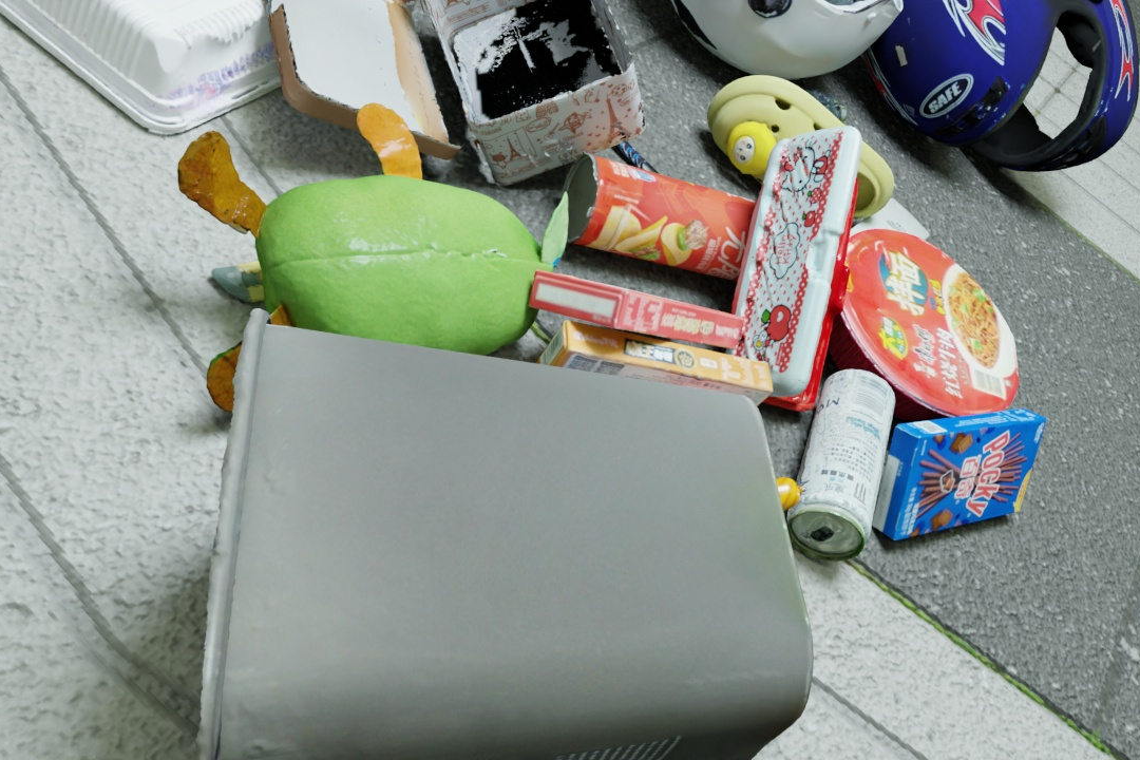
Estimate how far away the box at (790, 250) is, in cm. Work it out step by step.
Edge pixels: (826, 128), (767, 403)
Physical size ≈ 20.7 cm
Size in pixels = √((826 − 767)² + (403 − 128)²) = 281 px
Focal length ≈ 970 px
Depth = focal length × physical size ÷ size in pixels = 970 × 20.7 ÷ 281 = 71.5 cm
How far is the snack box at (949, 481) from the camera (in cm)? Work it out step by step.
Edge pixels: (873, 526), (1046, 419)
Physical size ≈ 15.8 cm
Size in pixels = √((1046 − 873)² + (526 − 419)²) = 203 px
Depth = focal length × physical size ÷ size in pixels = 970 × 15.8 ÷ 203 = 75.5 cm
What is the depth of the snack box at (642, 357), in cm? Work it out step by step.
Edge pixels: (549, 340), (772, 382)
Physical size ≈ 15.2 cm
Size in pixels = √((772 − 549)² + (382 − 340)²) = 227 px
Depth = focal length × physical size ÷ size in pixels = 970 × 15.2 ÷ 227 = 65.0 cm
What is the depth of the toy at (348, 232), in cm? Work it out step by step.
Edge pixels: (179, 183), (567, 242)
Physical size ≈ 23.9 cm
Size in pixels = √((567 − 179)² + (242 − 183)²) = 392 px
Depth = focal length × physical size ÷ size in pixels = 970 × 23.9 ÷ 392 = 59.1 cm
